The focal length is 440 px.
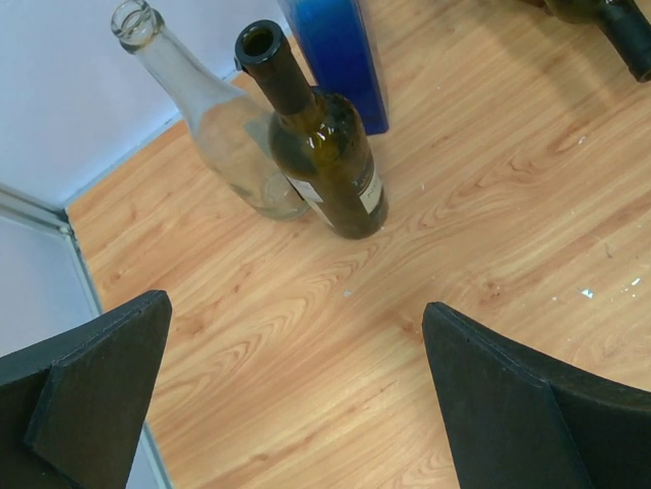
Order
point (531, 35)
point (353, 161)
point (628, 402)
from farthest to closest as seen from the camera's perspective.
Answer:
point (531, 35), point (353, 161), point (628, 402)

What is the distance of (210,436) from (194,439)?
0.02m

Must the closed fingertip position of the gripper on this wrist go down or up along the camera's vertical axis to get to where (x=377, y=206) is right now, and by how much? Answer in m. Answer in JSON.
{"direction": "up", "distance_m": 0.058}

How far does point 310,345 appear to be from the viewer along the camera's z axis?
1.597 ft

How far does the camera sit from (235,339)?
20.10 inches

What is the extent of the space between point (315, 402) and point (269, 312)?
11.4 centimetres

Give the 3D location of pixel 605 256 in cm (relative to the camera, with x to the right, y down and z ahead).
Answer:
(26.8, 1.1, 43.7)

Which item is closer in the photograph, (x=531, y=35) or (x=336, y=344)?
(x=336, y=344)

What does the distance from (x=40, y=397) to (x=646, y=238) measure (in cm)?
50.5

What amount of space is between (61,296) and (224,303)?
0.25 m

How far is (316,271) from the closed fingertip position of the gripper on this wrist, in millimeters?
359

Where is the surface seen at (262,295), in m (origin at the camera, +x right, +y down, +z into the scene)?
(-0.075, 0.061, 0.517)

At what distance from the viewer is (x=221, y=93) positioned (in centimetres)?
34.5

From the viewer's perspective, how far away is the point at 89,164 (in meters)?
0.62

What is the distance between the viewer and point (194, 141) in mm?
375

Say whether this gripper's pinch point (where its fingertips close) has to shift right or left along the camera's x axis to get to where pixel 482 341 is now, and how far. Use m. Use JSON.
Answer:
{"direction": "right", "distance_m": 0.047}

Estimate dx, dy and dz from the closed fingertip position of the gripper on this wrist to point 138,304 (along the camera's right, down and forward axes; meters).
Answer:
(-0.045, -0.002, -0.023)

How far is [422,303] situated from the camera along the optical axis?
468mm

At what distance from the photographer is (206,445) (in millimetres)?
485

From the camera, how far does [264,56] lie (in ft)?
0.78

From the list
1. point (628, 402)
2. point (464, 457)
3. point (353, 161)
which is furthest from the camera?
point (353, 161)

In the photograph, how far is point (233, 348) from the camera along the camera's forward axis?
1.667 ft

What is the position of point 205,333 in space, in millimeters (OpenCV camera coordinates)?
(-145, 108, 522)

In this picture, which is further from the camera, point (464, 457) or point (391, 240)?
point (391, 240)

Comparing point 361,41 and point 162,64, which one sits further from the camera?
point 361,41

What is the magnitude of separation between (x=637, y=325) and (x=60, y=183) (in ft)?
2.38

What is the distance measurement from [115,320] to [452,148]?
460 mm
